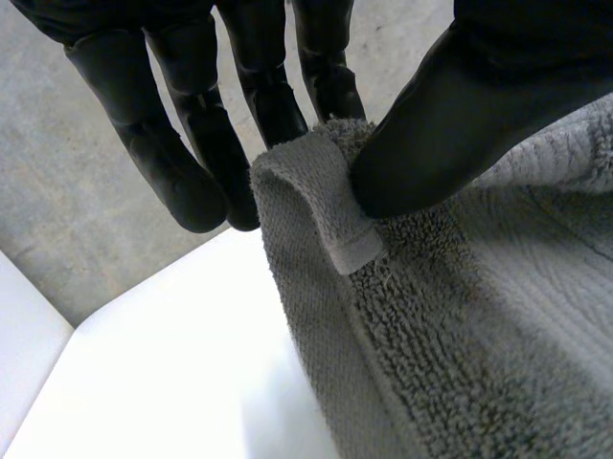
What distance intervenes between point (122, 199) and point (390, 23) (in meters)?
0.547

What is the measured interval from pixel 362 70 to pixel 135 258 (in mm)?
508

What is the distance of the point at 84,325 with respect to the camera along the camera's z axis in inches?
22.81

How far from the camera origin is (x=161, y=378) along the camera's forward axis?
0.322m

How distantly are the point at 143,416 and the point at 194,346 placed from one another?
0.226ft

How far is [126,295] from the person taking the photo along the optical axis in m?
0.600

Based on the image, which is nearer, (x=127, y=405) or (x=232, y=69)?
(x=127, y=405)

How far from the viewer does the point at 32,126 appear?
1.753 ft

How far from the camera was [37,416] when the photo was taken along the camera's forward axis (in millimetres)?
386

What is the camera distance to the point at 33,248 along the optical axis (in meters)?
0.571

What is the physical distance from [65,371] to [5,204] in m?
0.277

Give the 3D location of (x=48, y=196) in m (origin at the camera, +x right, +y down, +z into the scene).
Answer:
(-0.390, -0.055, 0.561)

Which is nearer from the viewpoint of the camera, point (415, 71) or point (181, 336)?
point (181, 336)

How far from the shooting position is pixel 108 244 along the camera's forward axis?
60.3 cm

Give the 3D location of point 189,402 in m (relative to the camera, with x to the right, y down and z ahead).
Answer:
(-0.087, 0.125, 0.274)

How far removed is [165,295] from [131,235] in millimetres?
162

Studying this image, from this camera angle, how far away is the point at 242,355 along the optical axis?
0.289m

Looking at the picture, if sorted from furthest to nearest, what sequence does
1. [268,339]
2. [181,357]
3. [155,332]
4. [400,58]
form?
[400,58]
[155,332]
[181,357]
[268,339]

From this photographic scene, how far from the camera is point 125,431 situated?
282 millimetres

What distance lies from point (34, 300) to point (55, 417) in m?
0.256

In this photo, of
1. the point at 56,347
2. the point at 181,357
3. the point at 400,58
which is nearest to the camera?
the point at 181,357

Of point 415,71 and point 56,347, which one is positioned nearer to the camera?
point 56,347

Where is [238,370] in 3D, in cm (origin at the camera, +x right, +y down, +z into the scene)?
(-5.0, 10.1, 27.5)
